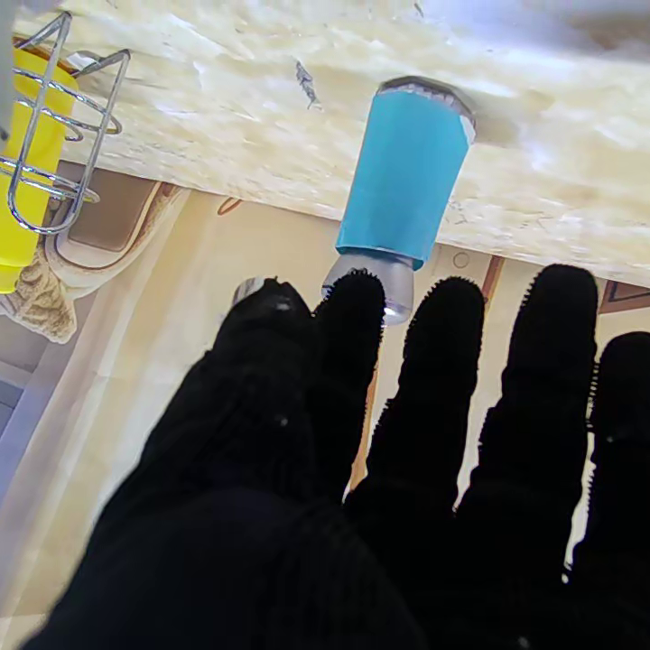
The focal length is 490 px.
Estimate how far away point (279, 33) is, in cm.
18.1
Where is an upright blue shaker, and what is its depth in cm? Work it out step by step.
Position in the image: (398, 190)
Edge pixels: (351, 182), (443, 215)
Apparent span = sqrt((443 - 351)^2 + (215 - 182)^2) = 98 px
Actual span: about 3.8 cm
Depth = focal length * actual span / apparent span = 490 * 3.8 / 98 = 19.0 cm
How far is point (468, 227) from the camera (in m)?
0.352
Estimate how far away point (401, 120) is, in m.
0.184
